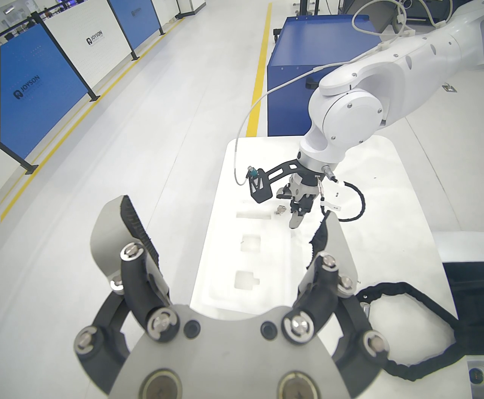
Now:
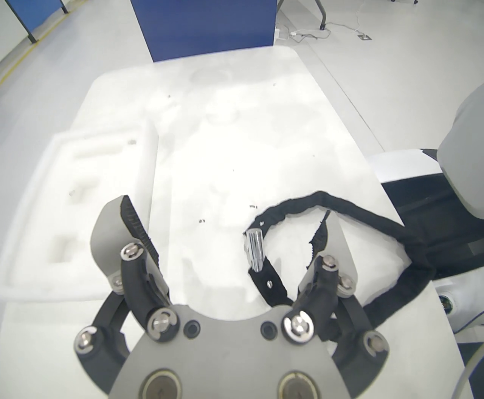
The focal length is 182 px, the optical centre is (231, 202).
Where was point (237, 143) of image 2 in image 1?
[347, 226]
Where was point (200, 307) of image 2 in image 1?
[324, 337]
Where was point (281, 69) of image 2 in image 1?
[382, 162]
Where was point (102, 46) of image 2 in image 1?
[197, 72]
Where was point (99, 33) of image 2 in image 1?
[194, 59]
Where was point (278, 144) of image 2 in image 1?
[378, 234]
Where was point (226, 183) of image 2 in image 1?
hidden
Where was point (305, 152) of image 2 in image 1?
[399, 245]
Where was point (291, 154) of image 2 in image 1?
[388, 245]
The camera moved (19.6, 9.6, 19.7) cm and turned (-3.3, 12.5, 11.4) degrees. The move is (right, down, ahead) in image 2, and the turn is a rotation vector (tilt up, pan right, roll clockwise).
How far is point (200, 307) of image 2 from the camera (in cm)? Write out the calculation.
In image 1: (324, 337)
Lens distortion: too large to triangulate
Depth ≈ 21.7 cm
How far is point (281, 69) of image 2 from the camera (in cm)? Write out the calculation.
In image 1: (382, 162)
Lens distortion: too large to triangulate
Depth ≈ 46.0 cm
